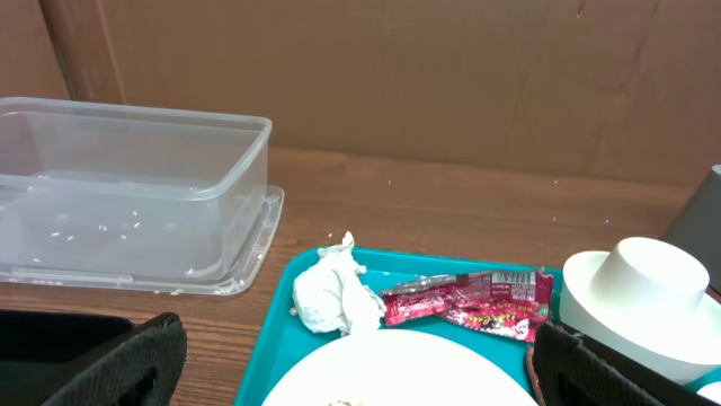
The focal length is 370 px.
left or right to line up w/ the red snack wrapper located at <471, 291>?

Right

Left or right: where is the tissue relative to the jaws?

Left

In the direction the gripper is pointing, how far off is the tissue?

Around 0.151 meters

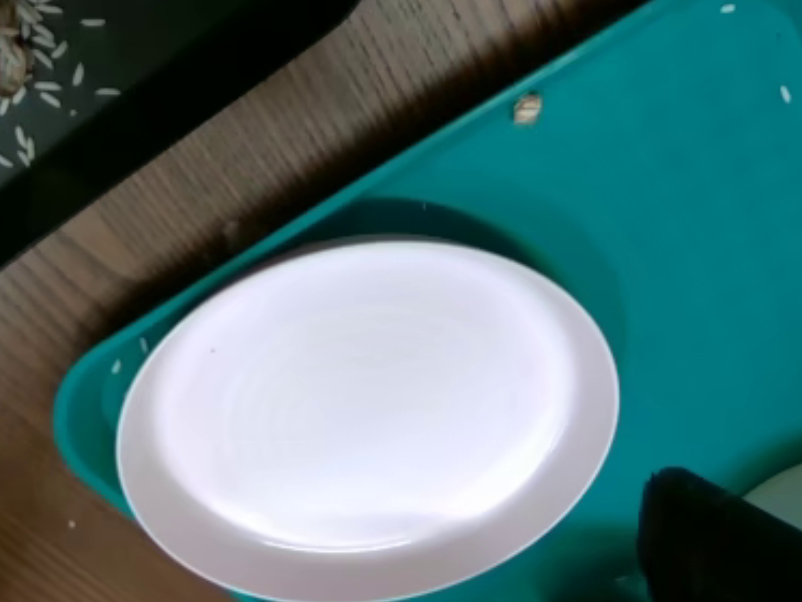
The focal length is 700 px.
left or right to line up w/ the teal tray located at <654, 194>?

Right

In the direction the gripper is pointing, how far off is the teal tray?

Around 0.154 meters

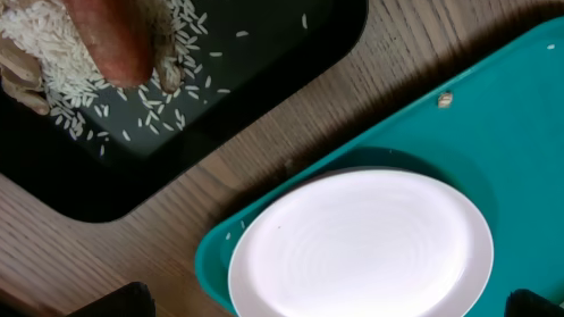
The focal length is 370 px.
left or right to line up w/ the black tray located at <91, 186>?

Left

In the direction the gripper is pointing, how far off is the black tray located at <91, 186>?

Around 0.110 meters

